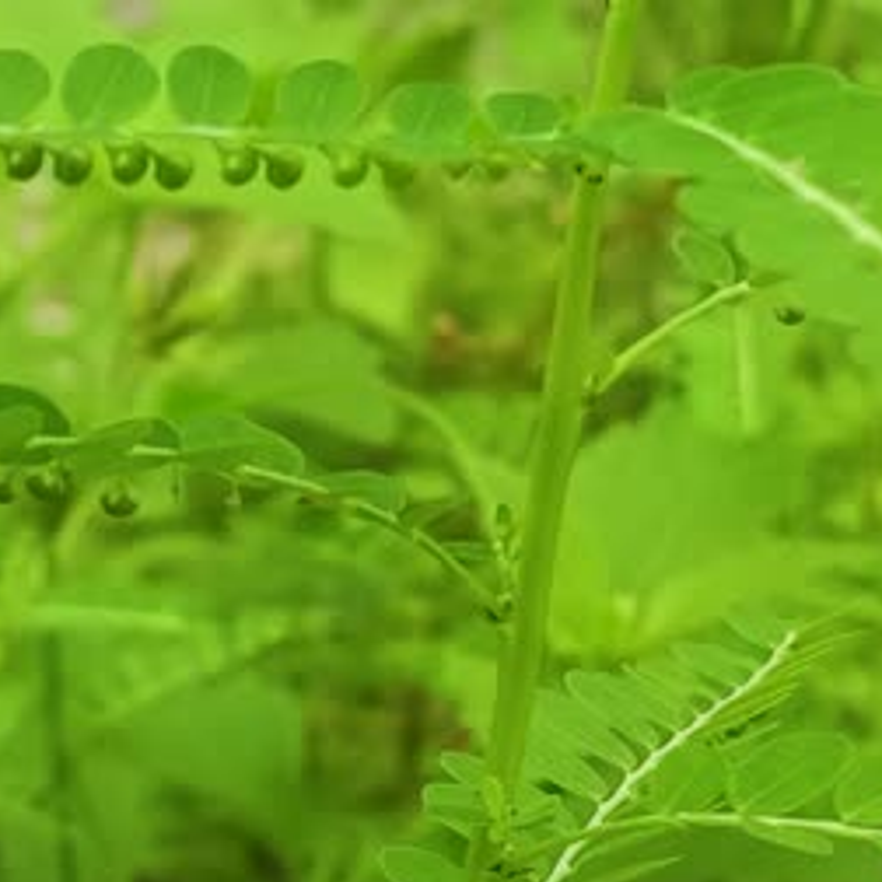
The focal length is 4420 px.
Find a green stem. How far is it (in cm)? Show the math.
Position in the image: (666, 334)
Opposite edges: (589, 390), (747, 285)
Span in the image = sqrt((747 - 589)^2 + (390 - 285)^2) = 190 px
Physical span: about 1.0 cm
Depth = focal length * physical span / span in the image = 4420 * 1.0 / 190 = 23.3 cm
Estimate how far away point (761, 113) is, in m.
0.222
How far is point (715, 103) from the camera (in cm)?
22.4
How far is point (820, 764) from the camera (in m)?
0.235
